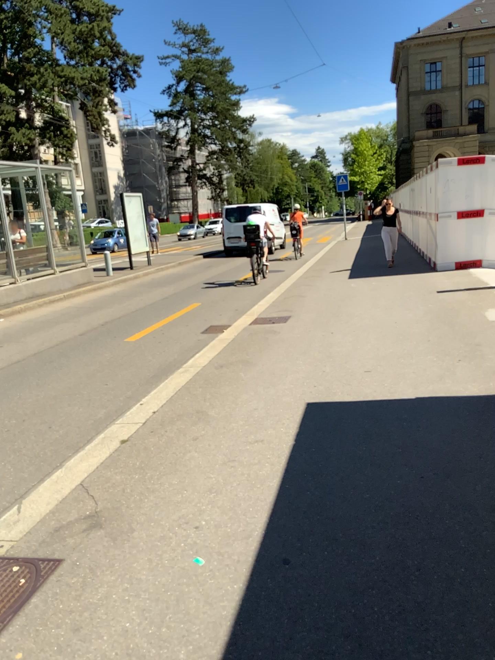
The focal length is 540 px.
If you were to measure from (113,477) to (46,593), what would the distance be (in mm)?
1005

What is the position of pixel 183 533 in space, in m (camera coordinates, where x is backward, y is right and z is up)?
(-2.54, -0.30, -0.96)

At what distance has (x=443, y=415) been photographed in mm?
3646

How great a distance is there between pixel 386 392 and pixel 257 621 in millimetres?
2554

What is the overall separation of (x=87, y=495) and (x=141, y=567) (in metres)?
0.82

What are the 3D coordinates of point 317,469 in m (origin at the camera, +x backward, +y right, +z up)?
(-3.03, 0.38, -0.78)

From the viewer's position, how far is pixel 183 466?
322cm

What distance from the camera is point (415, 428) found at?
3.46 meters

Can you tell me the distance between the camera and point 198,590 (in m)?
2.13

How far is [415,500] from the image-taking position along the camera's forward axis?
2631 mm

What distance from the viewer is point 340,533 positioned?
2414 millimetres

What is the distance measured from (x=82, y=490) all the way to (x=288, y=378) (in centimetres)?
215

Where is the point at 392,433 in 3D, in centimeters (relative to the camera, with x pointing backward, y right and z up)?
(-341, 90, -66)

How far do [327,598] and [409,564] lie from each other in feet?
1.26

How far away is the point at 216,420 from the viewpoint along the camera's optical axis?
3.91 m

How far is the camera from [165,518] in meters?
2.68

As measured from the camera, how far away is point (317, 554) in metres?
2.29
